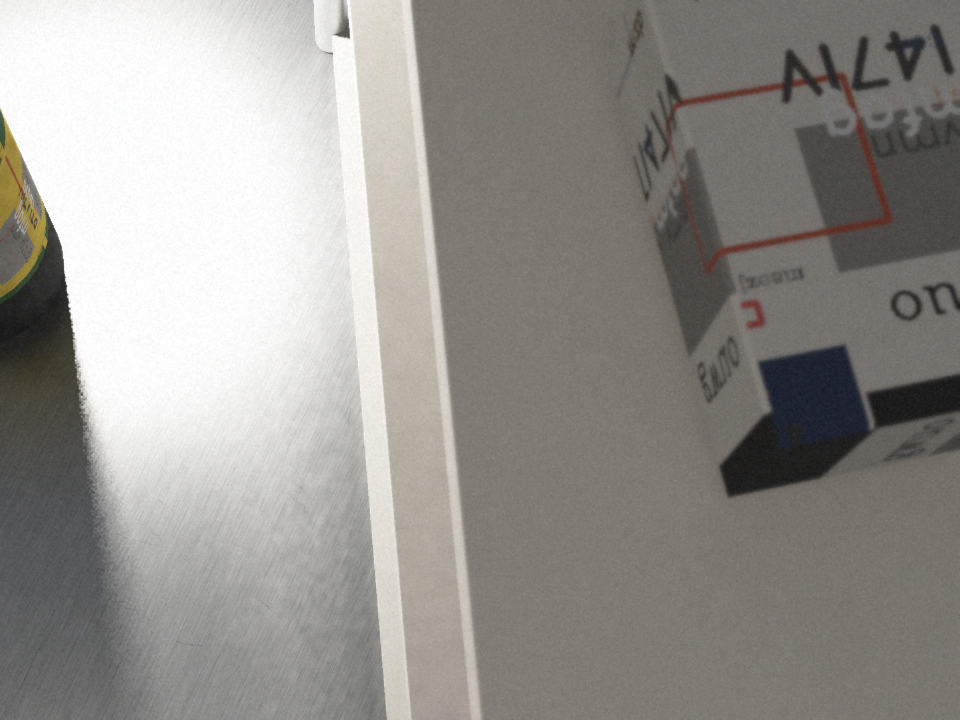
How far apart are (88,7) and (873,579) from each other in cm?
62.8

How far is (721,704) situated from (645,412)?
0.141 feet

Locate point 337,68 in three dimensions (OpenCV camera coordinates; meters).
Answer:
(-0.067, -0.137, 0.751)

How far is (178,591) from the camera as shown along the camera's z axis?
0.69m

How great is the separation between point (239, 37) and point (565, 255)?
56.4 cm

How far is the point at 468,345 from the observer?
0.24 m

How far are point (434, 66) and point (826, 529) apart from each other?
0.09m

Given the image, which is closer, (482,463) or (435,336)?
(482,463)

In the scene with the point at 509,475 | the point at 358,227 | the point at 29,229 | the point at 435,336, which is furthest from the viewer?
the point at 358,227

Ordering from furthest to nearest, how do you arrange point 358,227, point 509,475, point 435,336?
point 358,227 → point 435,336 → point 509,475

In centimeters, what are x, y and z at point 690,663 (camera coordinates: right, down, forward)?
(2.9, 4.2, 22.3)

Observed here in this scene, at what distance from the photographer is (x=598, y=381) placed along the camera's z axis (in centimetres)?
23.5

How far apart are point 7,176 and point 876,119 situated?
1.514 feet

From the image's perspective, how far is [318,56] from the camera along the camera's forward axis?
30.41 inches

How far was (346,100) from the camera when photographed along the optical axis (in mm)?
746

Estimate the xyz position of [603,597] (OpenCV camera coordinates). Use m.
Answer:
(0.017, 0.033, 0.225)

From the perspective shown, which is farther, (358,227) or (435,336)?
(358,227)

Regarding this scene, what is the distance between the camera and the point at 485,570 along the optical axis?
0.23 metres

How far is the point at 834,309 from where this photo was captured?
8.30 inches

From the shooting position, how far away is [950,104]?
222 millimetres

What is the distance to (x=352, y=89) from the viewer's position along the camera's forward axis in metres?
0.75

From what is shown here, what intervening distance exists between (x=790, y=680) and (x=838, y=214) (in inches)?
2.56
